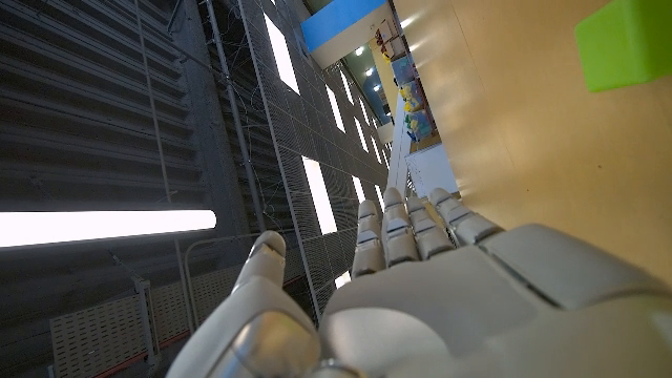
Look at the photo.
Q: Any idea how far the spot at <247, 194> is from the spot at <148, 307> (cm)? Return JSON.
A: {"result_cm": 171.9}
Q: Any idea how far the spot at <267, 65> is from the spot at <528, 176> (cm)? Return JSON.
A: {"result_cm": 344.5}
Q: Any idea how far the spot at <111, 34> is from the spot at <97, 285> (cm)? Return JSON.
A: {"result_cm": 235.7}
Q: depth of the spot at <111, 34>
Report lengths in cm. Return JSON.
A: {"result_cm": 236.0}
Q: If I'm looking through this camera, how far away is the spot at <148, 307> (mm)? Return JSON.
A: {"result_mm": 1421}
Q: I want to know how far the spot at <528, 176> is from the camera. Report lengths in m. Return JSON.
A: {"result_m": 0.350}
